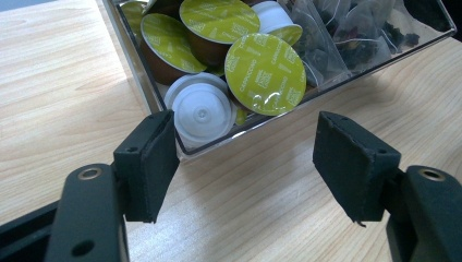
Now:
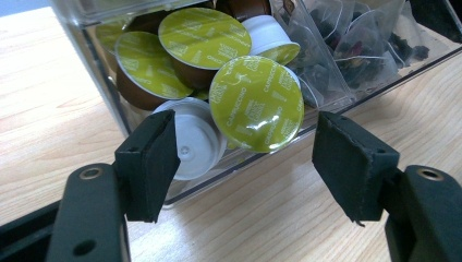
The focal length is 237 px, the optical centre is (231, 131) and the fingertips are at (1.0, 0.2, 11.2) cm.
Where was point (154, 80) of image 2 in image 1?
[174, 55]
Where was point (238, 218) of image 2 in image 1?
[245, 186]
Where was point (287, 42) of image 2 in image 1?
[290, 24]
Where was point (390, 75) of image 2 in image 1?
[384, 58]
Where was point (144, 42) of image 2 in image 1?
[164, 23]
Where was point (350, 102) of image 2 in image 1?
[347, 77]
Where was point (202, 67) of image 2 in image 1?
[217, 41]
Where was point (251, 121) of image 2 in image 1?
[260, 88]
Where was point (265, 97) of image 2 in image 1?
[272, 68]
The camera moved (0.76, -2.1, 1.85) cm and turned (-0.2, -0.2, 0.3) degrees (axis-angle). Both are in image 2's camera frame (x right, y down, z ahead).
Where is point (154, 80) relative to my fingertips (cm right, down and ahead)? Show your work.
In image 1: (174, 55)
Lens distortion: small
With the camera's turn undone = (174, 55) rotated by (0.2, 0.2, -0.3) degrees = (174, 54)
Disparity in y = 54 - 80 = -26 px
Pixels from centre = 54 - 131 = -77 px
Depth = (focal length · move down - pixels from centre · move ahead) / disparity = (237 · (-2.1) - (-77) · 1.85) / (-26) = (-497.7 - (-142.45)) / (-26) = -355.25 / (-26) = 13.7 cm
Right of the camera = (x - centre x) · depth / focal length = (154 - 231) · 13.7 / 237 = -4.5 cm
Down from the camera = (y - centre y) · depth / focal length = (80 - 131) · 13.7 / 237 = -2.9 cm
From the fingertips = (right, down, depth) - fingertips = (-4.5, -2.9, 13.7) - (1.0, 0.2, 11.2) = (-5.5, -3.1, 2.5) cm
Would the fingertips close on that exact spot? no
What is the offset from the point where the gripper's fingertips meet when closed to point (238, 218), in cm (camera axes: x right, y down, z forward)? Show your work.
In image 1: (245, 186)
Lens distortion: small
With the camera's turn undone = (245, 186) rotated by (0.2, 0.2, -0.3) degrees = (246, 185)
Disparity in y = 185 - 218 = -33 px
Pixels from centre = 185 - 131 = 54 px
Depth = (focal length · move down - pixels from centre · move ahead) / disparity = (237 · (-2.1) - 54 · 1.85) / (-33) = (-497.7 - 99.9) / (-33) = -597.6 / (-33) = 18.1 cm
Right of the camera = (x - centre x) · depth / focal length = (238 - 231) · 18.1 / 237 = 0.5 cm
Down from the camera = (y - centre y) · depth / focal length = (218 - 131) · 18.1 / 237 = 6.6 cm
From the fingertips = (right, down, depth) - fingertips = (0.5, 6.6, 18.1) - (1.0, 0.2, 11.2) = (-0.5, 6.4, 6.9) cm
Would the fingertips close on that exact spot? no
